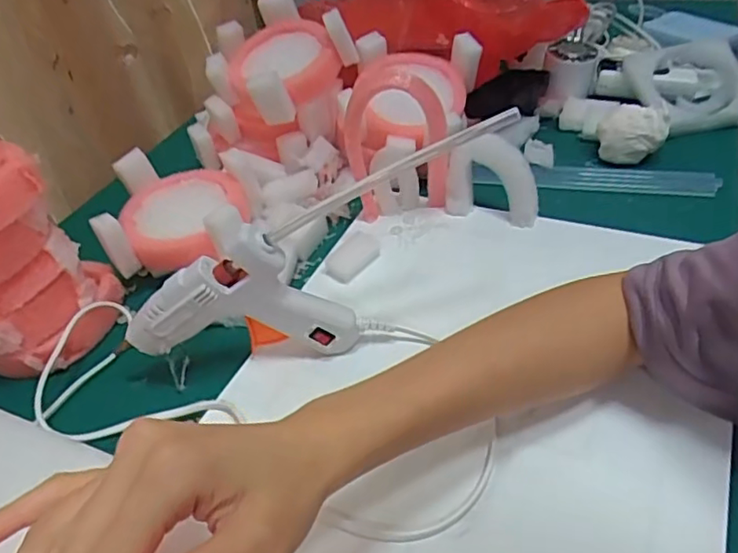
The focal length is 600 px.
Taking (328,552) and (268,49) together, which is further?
(268,49)

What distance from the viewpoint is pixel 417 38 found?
2.046ft

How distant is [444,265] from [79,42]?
50.3 cm

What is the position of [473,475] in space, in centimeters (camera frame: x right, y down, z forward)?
(5.8, 11.0, 32.9)

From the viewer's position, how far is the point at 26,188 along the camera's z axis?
1.300ft

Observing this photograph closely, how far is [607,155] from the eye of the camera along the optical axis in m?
0.548

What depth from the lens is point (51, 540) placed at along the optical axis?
19.0 centimetres

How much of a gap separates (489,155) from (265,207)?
20.3 centimetres

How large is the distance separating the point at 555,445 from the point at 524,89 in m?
0.378

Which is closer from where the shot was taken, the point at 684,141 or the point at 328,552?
the point at 328,552

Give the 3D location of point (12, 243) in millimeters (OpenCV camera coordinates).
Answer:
(-230, -21, 399)

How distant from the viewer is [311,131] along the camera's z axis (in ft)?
1.829

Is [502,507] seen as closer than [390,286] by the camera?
Yes

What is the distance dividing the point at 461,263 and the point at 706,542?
0.248 metres

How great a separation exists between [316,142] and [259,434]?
0.375 m

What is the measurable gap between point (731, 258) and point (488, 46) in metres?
0.404

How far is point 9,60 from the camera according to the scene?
1.810 ft

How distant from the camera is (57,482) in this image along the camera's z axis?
8.48 inches

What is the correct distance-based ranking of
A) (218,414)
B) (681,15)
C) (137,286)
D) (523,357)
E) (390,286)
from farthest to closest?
(681,15) > (137,286) > (390,286) > (218,414) > (523,357)

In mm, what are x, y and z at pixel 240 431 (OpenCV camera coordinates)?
(-47, 58, 227)

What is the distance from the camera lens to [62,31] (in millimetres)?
650

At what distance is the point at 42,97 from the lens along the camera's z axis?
1.917 feet

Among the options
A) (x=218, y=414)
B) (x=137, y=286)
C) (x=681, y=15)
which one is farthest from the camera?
(x=681, y=15)
